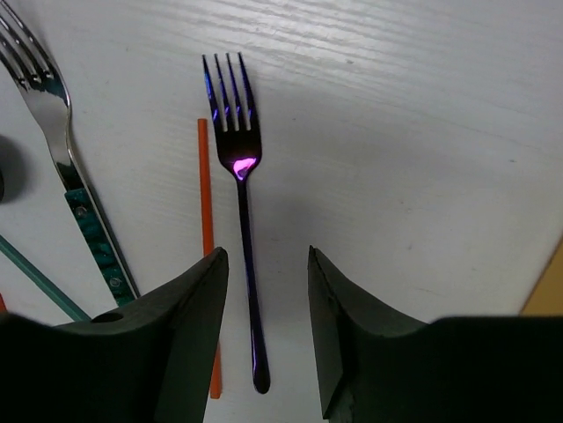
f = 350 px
From where the camera stands, is the surface at <213, 256> or the orange chopstick at <206, 211> closer? Format: JSON
Answer: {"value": "surface at <213, 256>"}
From this vantage point, how far off is the iridescent purple fork at <242, 220>, in cm? Format: JSON
Answer: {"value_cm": 19.6}
Find the depth of the surface at <196, 37>. [cm] Format: JSON
Answer: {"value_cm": 16.4}
I'm checking: the surface at <469, 112> further than 10 centimeters from the camera? Format: JSON
Answer: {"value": true}
Next, the distance between the surface at <264, 116> and the iridescent purple fork at <242, 220>. [cm] Format: JSON
Answer: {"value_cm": 5.8}
Calculate the distance from the surface at <469, 112> to the orange chopstick at <206, 211>. [cm] Format: JSON
Answer: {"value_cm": 14.8}
Looking at this photo, what's the depth of the surface at <358, 85>, in cm? Format: JSON
Answer: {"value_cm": 16.9}
Let me know the depth of the surface at <481, 55>. [cm] Format: JSON
Answer: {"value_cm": 16.2}
